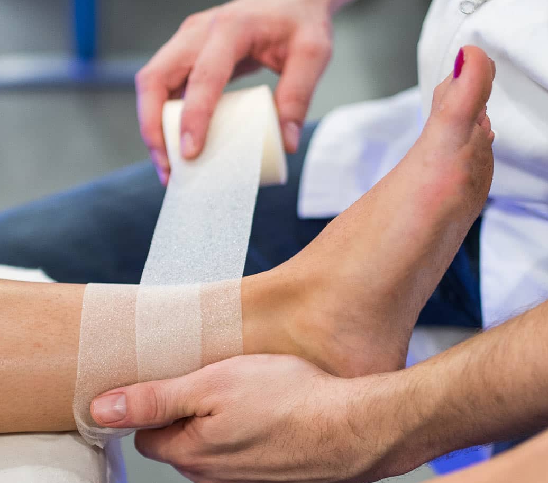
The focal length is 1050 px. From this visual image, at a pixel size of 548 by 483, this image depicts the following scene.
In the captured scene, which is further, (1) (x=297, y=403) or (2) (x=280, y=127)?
(2) (x=280, y=127)

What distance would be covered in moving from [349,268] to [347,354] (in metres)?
0.07

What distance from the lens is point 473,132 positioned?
2.64 ft

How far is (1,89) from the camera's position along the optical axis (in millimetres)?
2417

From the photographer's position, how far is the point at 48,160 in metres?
2.19

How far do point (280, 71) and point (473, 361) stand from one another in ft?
1.52

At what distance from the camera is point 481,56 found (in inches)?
31.5

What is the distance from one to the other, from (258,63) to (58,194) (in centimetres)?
25

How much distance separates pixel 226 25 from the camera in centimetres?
104

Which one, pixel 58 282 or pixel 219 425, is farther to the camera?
pixel 58 282

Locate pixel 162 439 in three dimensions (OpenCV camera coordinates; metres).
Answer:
(-0.09, 0.15, 0.81)

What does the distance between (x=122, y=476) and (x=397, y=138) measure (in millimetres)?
431

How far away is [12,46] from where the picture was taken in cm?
259

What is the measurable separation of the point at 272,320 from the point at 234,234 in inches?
4.2

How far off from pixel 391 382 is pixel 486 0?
35 centimetres

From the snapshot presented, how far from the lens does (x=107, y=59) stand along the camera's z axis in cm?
254

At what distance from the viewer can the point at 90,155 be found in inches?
87.3

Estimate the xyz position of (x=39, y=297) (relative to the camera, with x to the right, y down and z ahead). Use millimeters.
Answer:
(-184, 44, 827)

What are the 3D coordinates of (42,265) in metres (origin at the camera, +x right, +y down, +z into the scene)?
(-0.23, 0.02, 1.04)

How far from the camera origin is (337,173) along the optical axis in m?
1.03

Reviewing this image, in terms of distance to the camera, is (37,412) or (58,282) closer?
(37,412)
